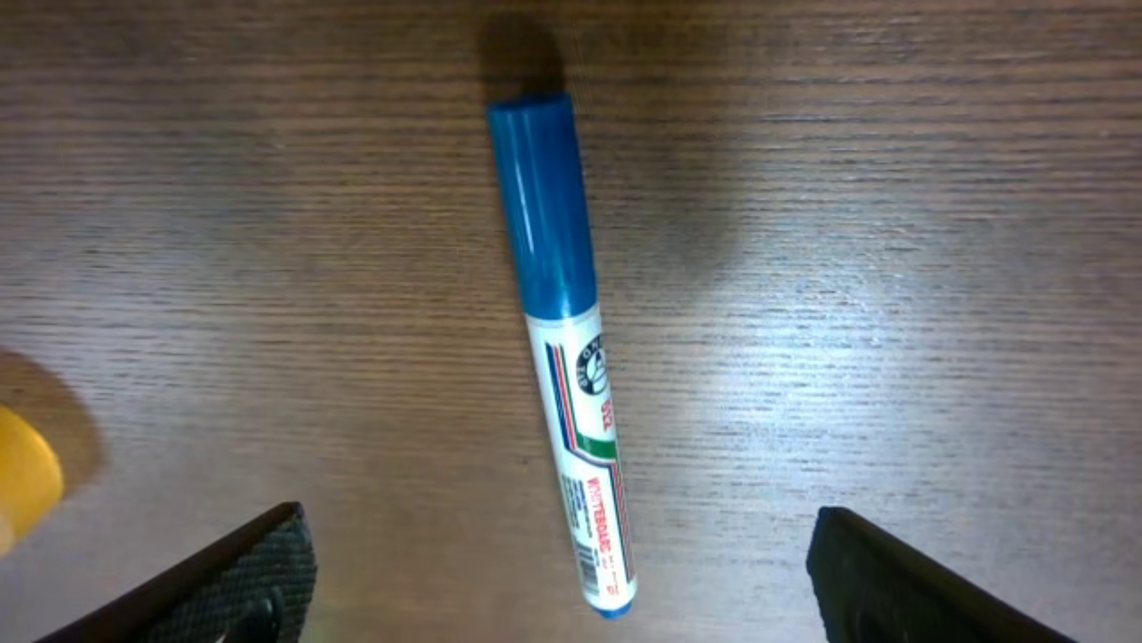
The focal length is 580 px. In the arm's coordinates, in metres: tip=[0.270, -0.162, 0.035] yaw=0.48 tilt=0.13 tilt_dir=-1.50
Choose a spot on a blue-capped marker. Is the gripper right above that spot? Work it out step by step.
Blue-capped marker: at (529, 122)
Going straight down, the gripper lands at: (573, 411)
Error right in the image ~ -0.008 m
Error up in the image ~ 0.058 m
Image right, in the arm's axes = (cos(yaw), sin(yaw)) = (cos(0.48), sin(0.48)) = (0.887, 0.462)
Image up, in the arm's axes = (-sin(yaw), cos(yaw)) = (-0.462, 0.887)
Move = error right * image right + error up * image up = -0.008 * (0.887, 0.462) + 0.058 * (-0.462, 0.887) = (-0.034, 0.048) m
New position = tip + move = (0.270, -0.162) + (-0.034, 0.048) = (0.236, -0.114) m
Distance to move = sqrt((-0.034)**2 + 0.048**2) = 0.059 m
Lined up (within 0.02 m)? 0.059 >= 0.02, so no
